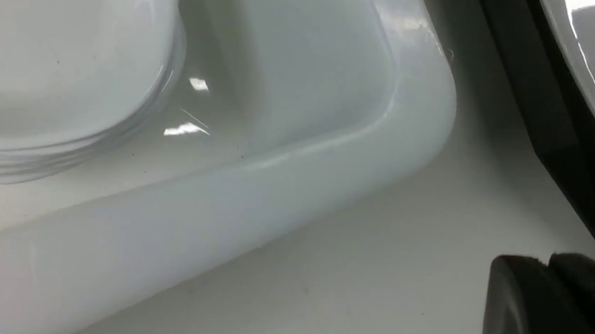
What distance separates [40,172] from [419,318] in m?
0.196

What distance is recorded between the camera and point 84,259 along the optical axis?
16.3cm

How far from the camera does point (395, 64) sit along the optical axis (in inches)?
7.56

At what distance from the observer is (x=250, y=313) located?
0.313 metres

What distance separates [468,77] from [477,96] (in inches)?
0.48

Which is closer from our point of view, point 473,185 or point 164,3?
point 164,3

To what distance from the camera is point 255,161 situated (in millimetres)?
180

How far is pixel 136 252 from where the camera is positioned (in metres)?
0.166

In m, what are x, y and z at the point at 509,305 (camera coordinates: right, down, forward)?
(0.034, 0.022, 0.105)

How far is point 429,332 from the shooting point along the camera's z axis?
33.1 cm

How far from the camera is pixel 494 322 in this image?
0.380 ft

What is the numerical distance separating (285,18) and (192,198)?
0.364 feet

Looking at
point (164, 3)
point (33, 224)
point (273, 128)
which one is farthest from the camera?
point (273, 128)

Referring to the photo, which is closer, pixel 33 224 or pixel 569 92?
pixel 33 224

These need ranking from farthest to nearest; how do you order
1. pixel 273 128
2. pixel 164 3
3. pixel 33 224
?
pixel 273 128, pixel 164 3, pixel 33 224

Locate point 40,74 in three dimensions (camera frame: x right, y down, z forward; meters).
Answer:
(-0.104, -0.038, 0.259)

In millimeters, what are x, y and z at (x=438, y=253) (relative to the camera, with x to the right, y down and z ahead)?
(74, 46, 341)

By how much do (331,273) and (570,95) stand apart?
16.9cm

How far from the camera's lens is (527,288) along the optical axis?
4.08 inches

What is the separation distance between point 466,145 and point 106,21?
202mm

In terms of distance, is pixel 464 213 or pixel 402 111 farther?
pixel 464 213

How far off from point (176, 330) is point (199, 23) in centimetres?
15.3

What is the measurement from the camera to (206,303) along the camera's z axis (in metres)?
0.309
